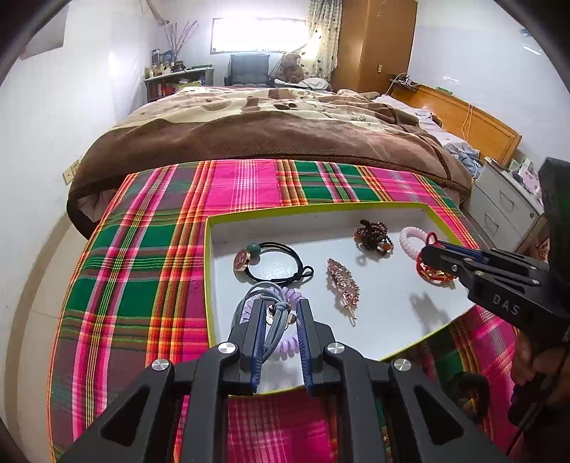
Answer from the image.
Prompt: How much distance separates the camera from the rhinestone leaf hair clip at <344, 281> in mm? Say it as you would aloud.
Response: one hundred eighty-six millimetres

Prompt: Work out how far the pink-and-green plaid cloth at <150, 256> is from the rhinestone leaf hair clip at <344, 281>. Measure in mm. Say it as you would aloud.
Response: one hundred eighty-seven millimetres

Prompt: In this picture, how far from the camera is the lime-edged white tray at <321, 210> in mm? Say it as you would aloud.
Response: two hundred seventeen millimetres

Prompt: Find which of the spot at <177, 382> and the spot at <259, 221> lies farther from the camera.
Response: the spot at <259, 221>

Prompt: Please estimate how far the spot at <243, 99> lies from the lime-edged white tray at <321, 210>. Measure in mm. Say it as you would aloud.
Response: nine hundred nine millimetres

